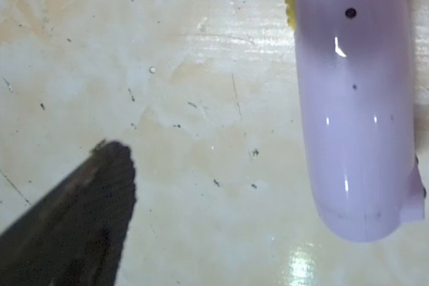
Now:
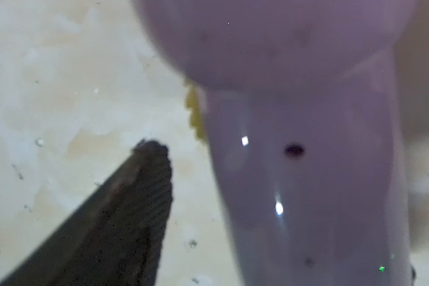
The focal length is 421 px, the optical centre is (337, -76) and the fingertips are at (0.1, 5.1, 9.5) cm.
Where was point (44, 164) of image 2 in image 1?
[152, 88]
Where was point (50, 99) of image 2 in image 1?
[166, 35]
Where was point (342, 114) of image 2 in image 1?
out of view
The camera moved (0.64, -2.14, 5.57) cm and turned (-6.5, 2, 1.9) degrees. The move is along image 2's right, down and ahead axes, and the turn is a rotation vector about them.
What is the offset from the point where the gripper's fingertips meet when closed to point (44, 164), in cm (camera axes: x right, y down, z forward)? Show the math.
In image 1: (152, 88)
Lens distortion: small
Without the rotation = (152, 88) rotated by (6.5, -2, -1.9) degrees = (146, 43)
Shift in y = 43 - 164 = -121 px
Pixels from centre = 43 - (-76) = 119 px
Depth = (focal length × move down - pixels from centre × move ahead) / shift = (421 × (-2.14) - 119 × 5.57) / (-121) = (-900.94 - 662.83) / (-121) = -1563.77 / (-121) = 12.9 cm
Right of the camera ≈ -9.0 cm
Down from the camera ≈ 6.9 cm
From the fingertips = (right, down, depth) - fingertips = (-9.0, 6.9, 12.9) - (0.1, 5.1, 9.5) = (-9.1, 1.8, 3.4) cm
Would closing now pinch that exact spot? no
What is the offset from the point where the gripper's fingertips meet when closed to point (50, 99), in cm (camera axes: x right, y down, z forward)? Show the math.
In image 1: (166, 35)
Lens distortion: small
Without the rotation = (166, 35) rotated by (6.5, -2, -1.9) degrees = (156, -8)
Shift in y = -8 - 99 = -107 px
Pixels from centre = -8 - (-76) = 68 px
Depth = (focal length × move down - pixels from centre × move ahead) / shift = (421 × (-2.14) - 68 × 5.57) / (-107) = (-900.94 - 378.76) / (-107) = -1279.7 / (-107) = 12.0 cm
Right of the camera ≈ -8.2 cm
Down from the camera ≈ 4.7 cm
From the fingertips = (right, down, depth) - fingertips = (-8.2, 4.7, 12.0) - (0.1, 5.1, 9.5) = (-8.3, -0.4, 2.5) cm
Would closing now pinch that exact spot? no
